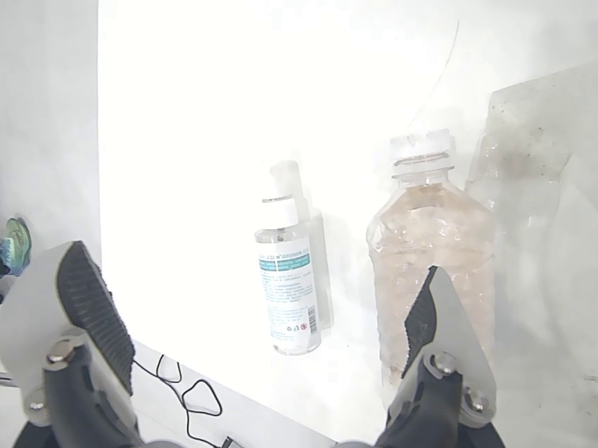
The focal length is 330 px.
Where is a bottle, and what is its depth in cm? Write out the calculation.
Pixel: (429, 224)
Edges: (374, 268), (492, 255)
Apparent size = sqrt((492 - 374)^2 + (268 - 255)^2) = 119 px
True size ≈ 6.2 cm
Distance = focal length * true size / apparent size = 330 * 6.2 / 119 = 17.2 cm
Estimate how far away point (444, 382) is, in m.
0.083
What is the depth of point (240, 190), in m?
0.266
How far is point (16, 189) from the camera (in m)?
1.397
